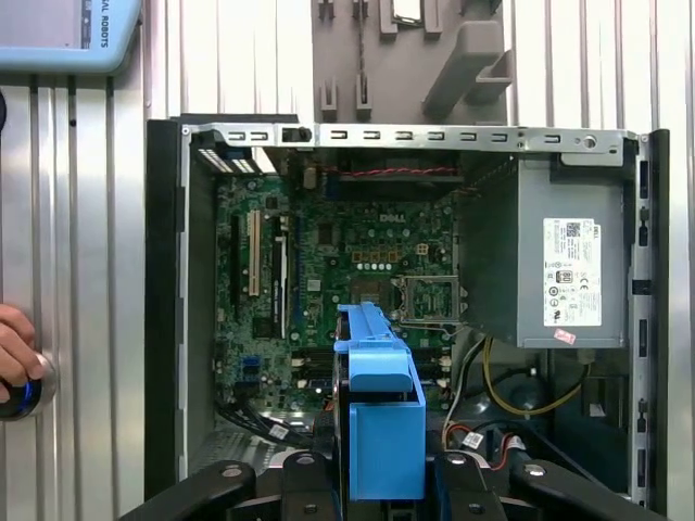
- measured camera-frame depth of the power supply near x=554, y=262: 30.9 centimetres
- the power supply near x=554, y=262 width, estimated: 14.9 centimetres
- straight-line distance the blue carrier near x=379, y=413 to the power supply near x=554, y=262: 24.1 centimetres
